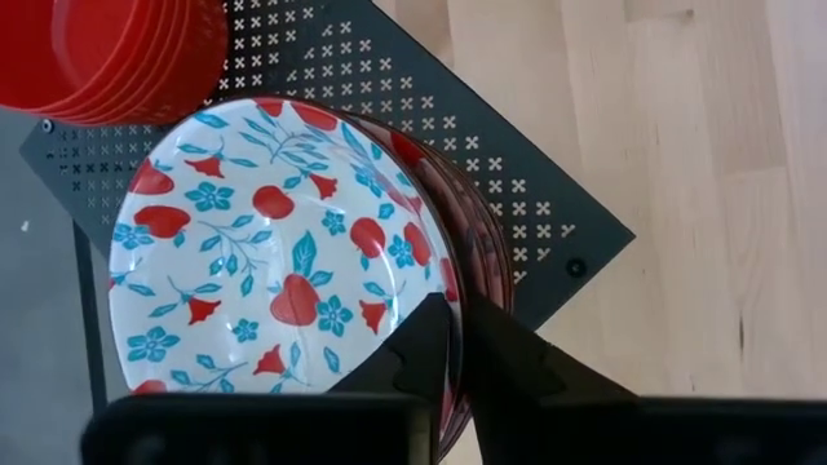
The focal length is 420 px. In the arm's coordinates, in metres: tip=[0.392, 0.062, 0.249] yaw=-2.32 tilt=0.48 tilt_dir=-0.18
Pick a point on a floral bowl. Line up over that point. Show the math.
Floral bowl: pixel (279, 257)
Going straight down, the gripper lands at: (512, 275)
Offset right in the picture: about -0.071 m
Offset up in the picture: about 0.015 m
Picture right, in the arm's axes = (cos(yaw), sin(yaw)) = (cos(-2.32), sin(-2.32)) = (-0.681, -0.732)
Picture up, in the arm's axes = (-sin(yaw), cos(yaw)) = (0.732, -0.681)
Move = offset right * picture right + offset up * picture up = -0.071 * (-0.681, -0.732) + 0.015 * (0.732, -0.681) = (0.059, 0.042) m
Goal = tip + move = (0.392, 0.062) + (0.059, 0.042) = (0.451, 0.104) m
Distance to move = sqrt(0.059^2 + 0.042^2) = 0.072 m
Lined up already (within 0.02 m)? 0.072 >= 0.02, so no
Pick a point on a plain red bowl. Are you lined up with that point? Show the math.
Plain red bowl: pixel (39, 89)
Going straight down, the gripper lands at: (512, 275)
Offset right in the picture: about -0.237 m
Offset up in the picture: about 0.106 m
Picture right, in the arm's axes = (cos(yaw), sin(yaw)) = (cos(-2.32), sin(-2.32)) = (-0.681, -0.732)
Picture up, in the arm's axes = (-sin(yaw), cos(yaw)) = (0.732, -0.681)
Move = offset right * picture right + offset up * picture up = -0.237 * (-0.681, -0.732) + 0.106 * (0.732, -0.681) = (0.239, 0.101) m
Goal = tip + move = (0.392, 0.062) + (0.239, 0.101) = (0.631, 0.163) m
Distance to move = sqrt(0.239^2 + 0.101^2) = 0.259 m
Lined up (within 0.02 m)? 0.259 >= 0.02, so no
